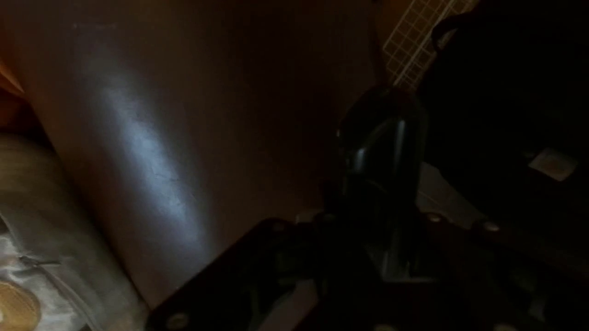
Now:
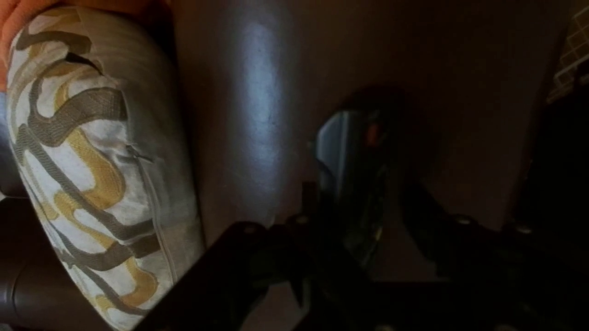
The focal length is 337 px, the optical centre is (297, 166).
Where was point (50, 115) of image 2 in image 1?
out of view
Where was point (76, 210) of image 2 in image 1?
out of view
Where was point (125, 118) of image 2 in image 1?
[6, 230]
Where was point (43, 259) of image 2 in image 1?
out of view
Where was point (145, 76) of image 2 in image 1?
[24, 180]
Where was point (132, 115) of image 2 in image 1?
[14, 224]
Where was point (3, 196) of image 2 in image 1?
out of view
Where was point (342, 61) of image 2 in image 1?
[202, 95]
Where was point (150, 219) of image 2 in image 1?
[85, 325]
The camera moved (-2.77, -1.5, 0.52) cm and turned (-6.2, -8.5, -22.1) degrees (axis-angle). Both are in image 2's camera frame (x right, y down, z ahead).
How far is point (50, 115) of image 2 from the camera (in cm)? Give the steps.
Same point in image 1: out of view, so can't triangulate
Depth by eye ~ 24.6 cm
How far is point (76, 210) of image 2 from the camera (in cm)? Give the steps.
Same point in image 1: out of view, so can't triangulate
Depth by eye ~ 29.6 cm
